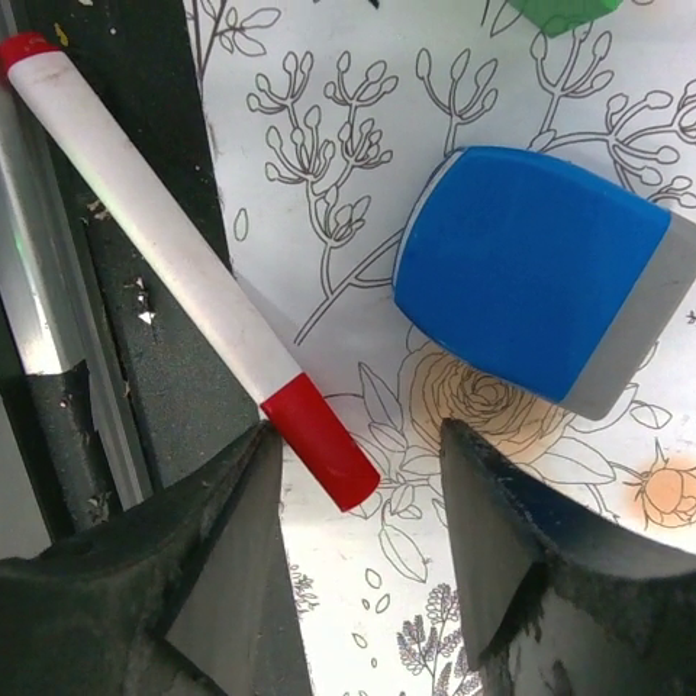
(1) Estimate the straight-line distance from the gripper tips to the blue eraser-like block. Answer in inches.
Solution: 2.3 inches in a straight line.
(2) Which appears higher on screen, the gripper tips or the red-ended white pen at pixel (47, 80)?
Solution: The red-ended white pen at pixel (47, 80) is higher in the image.
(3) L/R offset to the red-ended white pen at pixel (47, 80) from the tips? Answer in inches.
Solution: Looks like 2.5 inches left.
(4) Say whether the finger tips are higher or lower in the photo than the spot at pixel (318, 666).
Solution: In the photo, the finger tips appear higher than the spot at pixel (318, 666).
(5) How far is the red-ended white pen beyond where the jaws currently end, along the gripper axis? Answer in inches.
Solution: Still 1.6 inches.
